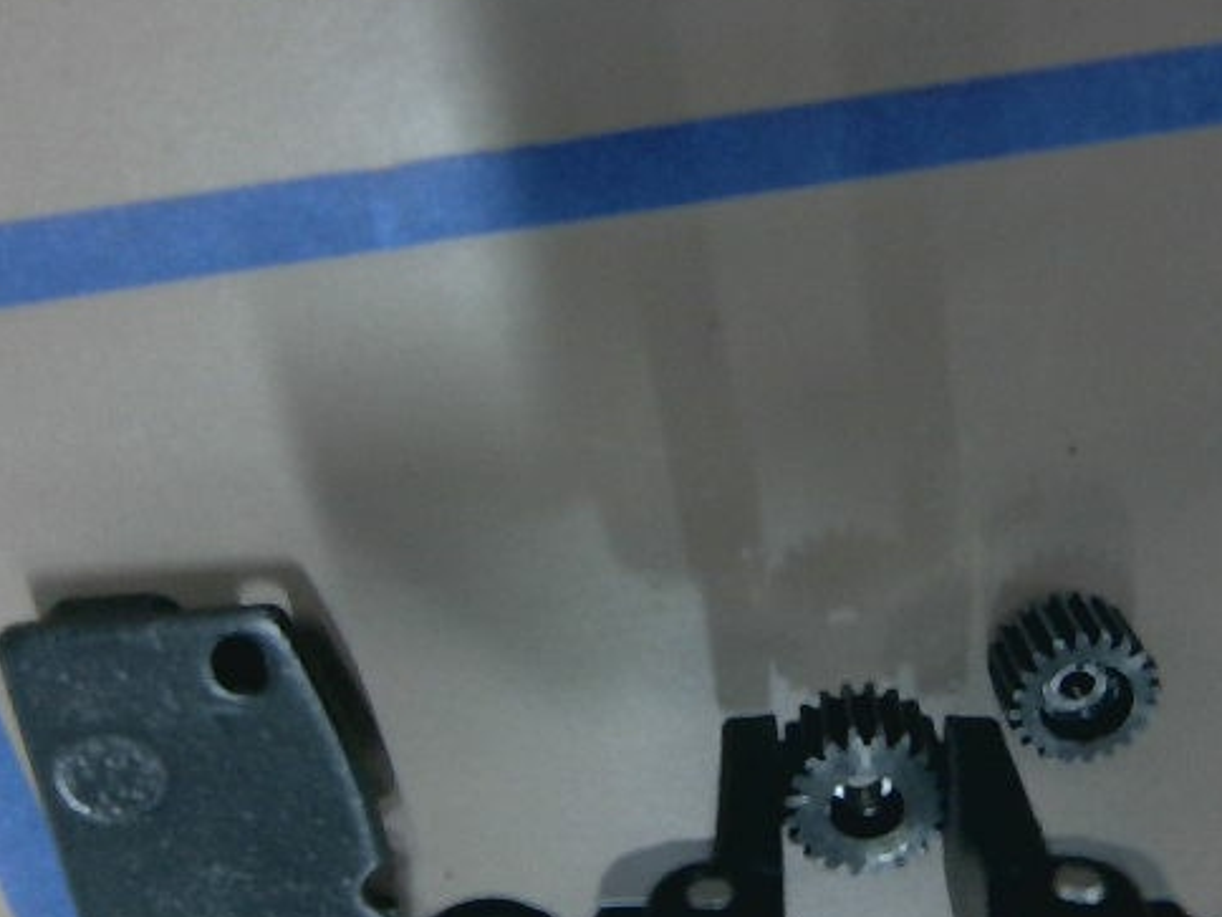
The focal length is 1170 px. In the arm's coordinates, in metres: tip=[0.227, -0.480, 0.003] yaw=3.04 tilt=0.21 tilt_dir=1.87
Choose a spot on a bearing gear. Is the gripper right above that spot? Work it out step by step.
Bearing gear: at (1074, 670)
Going straight down, the gripper lands at: (860, 791)
Gap right in the image: about 0.031 m
Gap up in the image: about 0.013 m
Image right, in the arm's axes = (cos(yaw), sin(yaw)) = (cos(3.04), sin(3.04)) = (-0.995, 0.101)
Image up, in the arm's axes = (-sin(yaw), cos(yaw)) = (-0.101, -0.995)
Move = gap right * image right + gap up * image up = 0.031 * (-0.995, 0.101) + 0.013 * (-0.101, -0.995) = (-0.032, -0.010) m
Goal = tip + move = (0.227, -0.480) + (-0.032, -0.010) = (0.195, -0.490) m
Distance to move = sqrt((-0.032)^2 + (-0.010)^2) = 0.034 m
Lined up (within 0.02 m)? 0.034 >= 0.02, so no
